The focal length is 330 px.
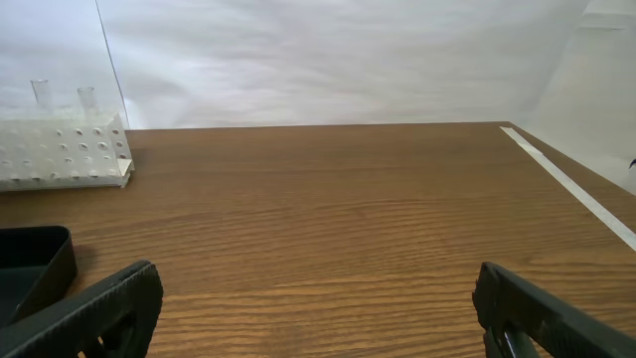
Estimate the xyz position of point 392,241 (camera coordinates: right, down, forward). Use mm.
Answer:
(84, 67, 370)

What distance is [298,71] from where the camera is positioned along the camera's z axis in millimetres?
577

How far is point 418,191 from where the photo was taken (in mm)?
462

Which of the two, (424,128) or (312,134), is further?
(424,128)

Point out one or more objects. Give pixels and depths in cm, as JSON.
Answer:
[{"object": "tabletop", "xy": [347, 219], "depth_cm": 39.9}, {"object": "rack", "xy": [61, 154], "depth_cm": 39.4}]

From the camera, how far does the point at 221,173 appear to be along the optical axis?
1.546 ft

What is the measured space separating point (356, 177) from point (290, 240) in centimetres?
16.6

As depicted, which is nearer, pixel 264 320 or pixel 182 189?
pixel 264 320

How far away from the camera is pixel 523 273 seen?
33.9 centimetres

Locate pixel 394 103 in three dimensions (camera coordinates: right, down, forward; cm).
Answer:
(15.0, -15.6, 64.4)

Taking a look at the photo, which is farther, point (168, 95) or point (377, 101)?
point (377, 101)

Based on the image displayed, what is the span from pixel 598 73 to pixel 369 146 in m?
0.466

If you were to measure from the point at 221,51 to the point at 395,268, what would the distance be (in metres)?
0.440

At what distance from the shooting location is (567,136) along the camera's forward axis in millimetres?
675

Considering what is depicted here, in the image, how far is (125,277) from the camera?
83mm

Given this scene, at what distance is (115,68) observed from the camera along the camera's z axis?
52.4cm

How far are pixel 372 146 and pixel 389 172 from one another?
8.9 centimetres

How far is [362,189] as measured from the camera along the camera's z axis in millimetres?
456
